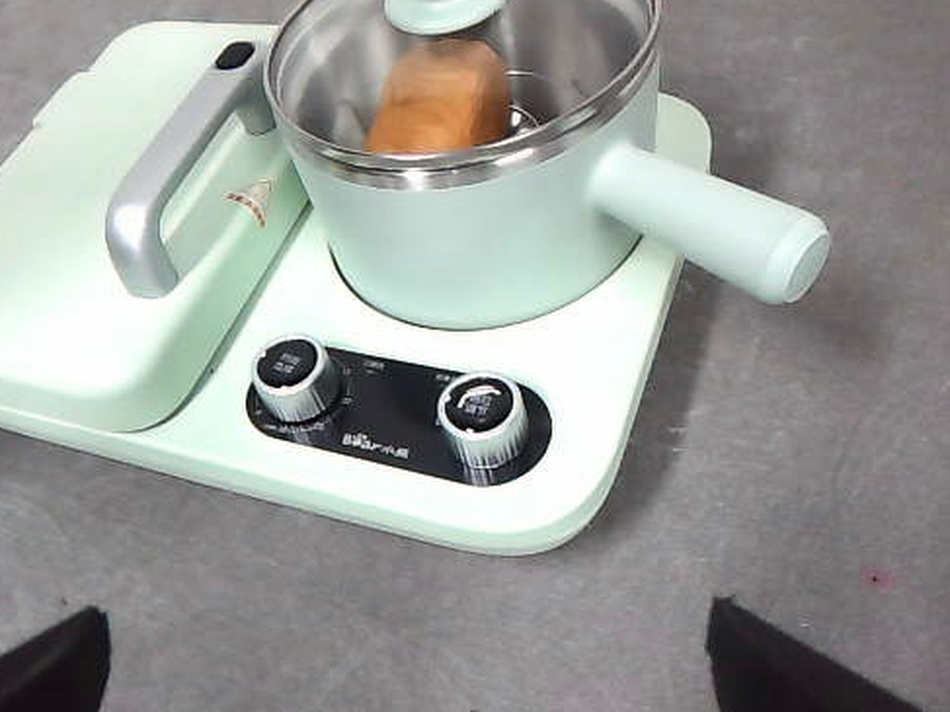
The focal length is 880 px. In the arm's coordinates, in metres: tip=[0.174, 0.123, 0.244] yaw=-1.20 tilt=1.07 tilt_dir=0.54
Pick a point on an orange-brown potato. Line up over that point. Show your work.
Orange-brown potato: pixel (439, 98)
Going straight down, the gripper lands: below the image
Gap right in the image ≈ -0.011 m
Gap up in the image ≈ 0.258 m
Image right, in the arm's axes = (cos(yaw), sin(yaw)) = (cos(-1.20), sin(-1.20)) = (0.362, -0.932)
Image up, in the arm's axes = (-sin(yaw), cos(yaw)) = (0.932, 0.362)
Move = gap right × image right + gap up × image up = -0.011 × (0.362, -0.932) + 0.258 × (0.932, 0.362) = (0.236, 0.104) m
Goal = tip + move = (0.174, 0.123) + (0.236, 0.104) = (0.410, 0.227) m
Distance to move = √(0.236² + 0.104²) = 0.258 m
Lined up to begin with (within 0.02 m)? 0.258 ≥ 0.02, so no
